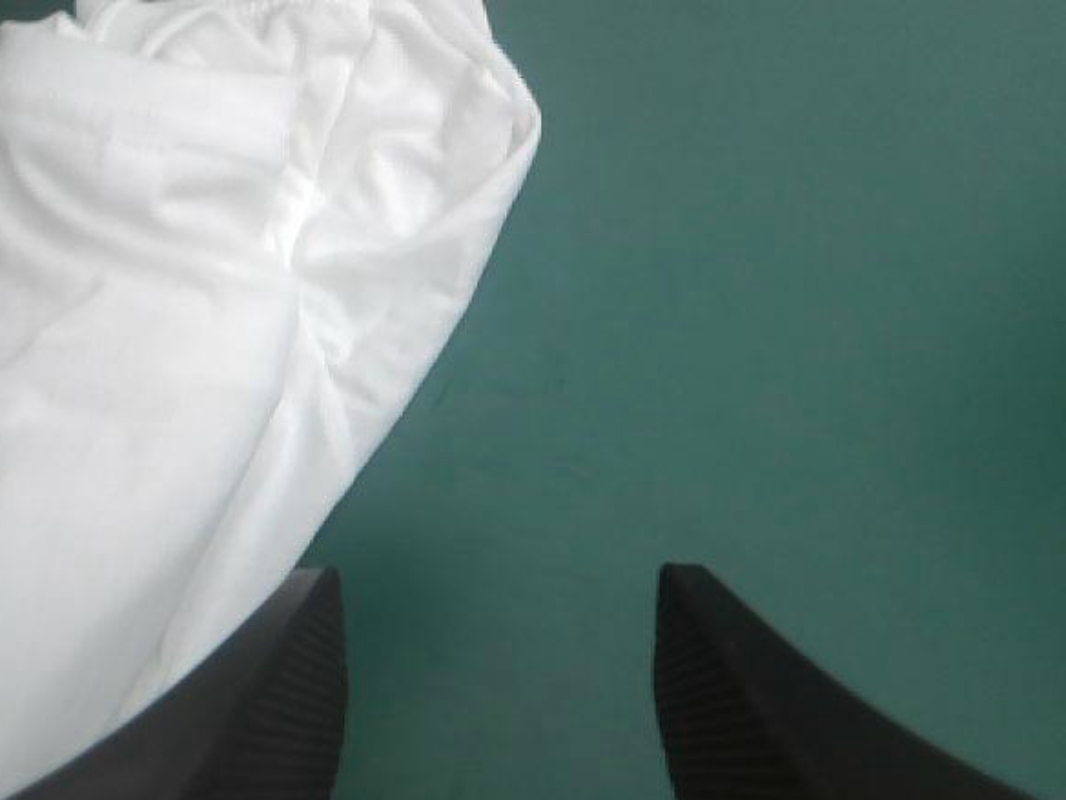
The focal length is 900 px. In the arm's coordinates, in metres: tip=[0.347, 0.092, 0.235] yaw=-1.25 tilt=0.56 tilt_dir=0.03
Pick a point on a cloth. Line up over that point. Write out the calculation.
Cloth: at (237, 208)
Going straight down, the gripper lands at: (391, 585)
Error right in the image ≈ -0.051 m
Error up in the image ≈ 0.111 m
Image right, in the arm's axes = (cos(yaw), sin(yaw)) = (cos(-1.25), sin(-1.25)) = (0.315, -0.949)
Image up, in the arm's axes = (-sin(yaw), cos(yaw)) = (0.949, 0.315)
Move = error right × image right + error up × image up = -0.051 × (0.315, -0.949) + 0.111 × (0.949, 0.315) = (0.089, 0.083) m
Target = tip + move = (0.347, 0.092) + (0.089, 0.083) = (0.436, 0.175) m
Distance to move = √(0.089² + 0.083²) = 0.122 m
Lined up already (within 0.02 m)? 0.122 ≥ 0.02, so no
